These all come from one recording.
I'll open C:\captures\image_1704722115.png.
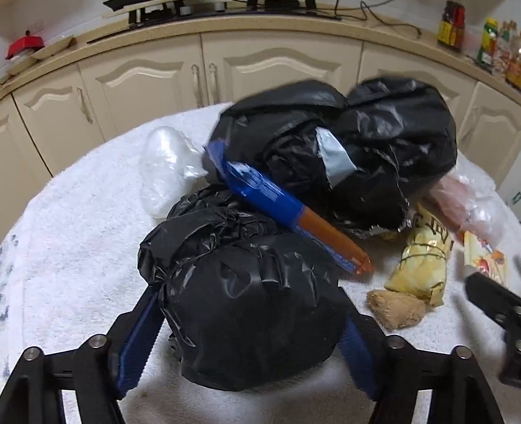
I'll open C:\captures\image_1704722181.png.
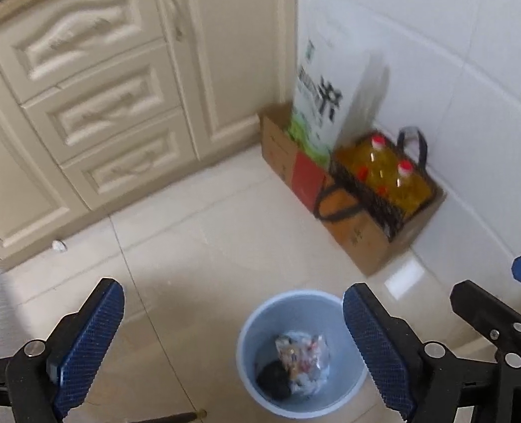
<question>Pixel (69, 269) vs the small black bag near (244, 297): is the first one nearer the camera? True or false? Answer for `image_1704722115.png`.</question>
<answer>False.</answer>
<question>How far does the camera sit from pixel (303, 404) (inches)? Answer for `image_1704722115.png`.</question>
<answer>4.2</answer>
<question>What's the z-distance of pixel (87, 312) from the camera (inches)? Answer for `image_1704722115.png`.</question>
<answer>5.3</answer>
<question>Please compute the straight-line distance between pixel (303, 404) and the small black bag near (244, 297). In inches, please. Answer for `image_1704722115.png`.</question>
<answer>3.2</answer>
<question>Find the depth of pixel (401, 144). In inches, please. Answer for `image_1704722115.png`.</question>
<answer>4.6</answer>
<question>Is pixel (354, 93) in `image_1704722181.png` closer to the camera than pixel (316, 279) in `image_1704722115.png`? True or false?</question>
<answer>False.</answer>
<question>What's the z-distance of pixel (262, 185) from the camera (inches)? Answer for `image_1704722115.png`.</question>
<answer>4.6</answer>
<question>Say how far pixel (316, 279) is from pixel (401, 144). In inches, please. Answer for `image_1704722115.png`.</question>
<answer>3.3</answer>
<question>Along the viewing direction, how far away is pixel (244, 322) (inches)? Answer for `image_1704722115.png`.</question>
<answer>3.1</answer>
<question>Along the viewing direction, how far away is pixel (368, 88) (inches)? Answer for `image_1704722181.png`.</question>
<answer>23.9</answer>
